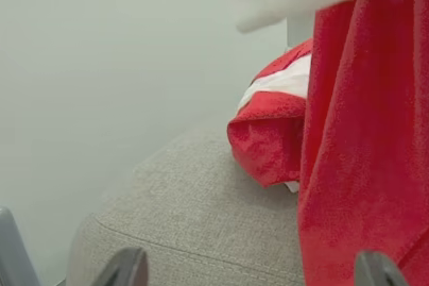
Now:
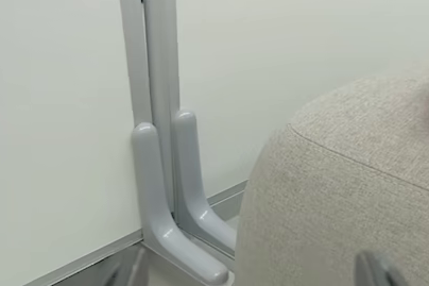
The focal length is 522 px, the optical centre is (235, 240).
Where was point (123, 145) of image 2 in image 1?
out of view
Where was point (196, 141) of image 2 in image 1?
[18, 236]
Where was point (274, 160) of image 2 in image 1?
[82, 256]
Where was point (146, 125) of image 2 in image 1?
out of view
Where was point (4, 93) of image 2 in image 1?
out of view
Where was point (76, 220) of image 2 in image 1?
out of view
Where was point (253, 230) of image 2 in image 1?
out of view
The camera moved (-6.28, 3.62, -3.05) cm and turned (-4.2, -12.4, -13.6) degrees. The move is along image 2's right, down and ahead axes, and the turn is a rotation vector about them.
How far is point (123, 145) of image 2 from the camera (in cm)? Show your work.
In image 1: out of view, so can't triangulate
Depth ≈ 67.5 cm
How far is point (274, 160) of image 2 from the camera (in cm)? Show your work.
In image 1: (82, 256)
Lens distortion: small
Without the rotation = (82, 256) rotated by (4.2, 12.4, 13.6) degrees = (203, 196)
Disparity in x = 203 − 274 = -71 px
Pixels from centre = 203 − 235 = -32 px
Depth = (focal length × move right − pixels from centre × move ahead) / disparity = (522 × (-6.28) − (-32) × (-3.05)) / (-71) = (-3278.16 − 97.6) / (-71) = -3375.76 / (-71) = 47.5 cm
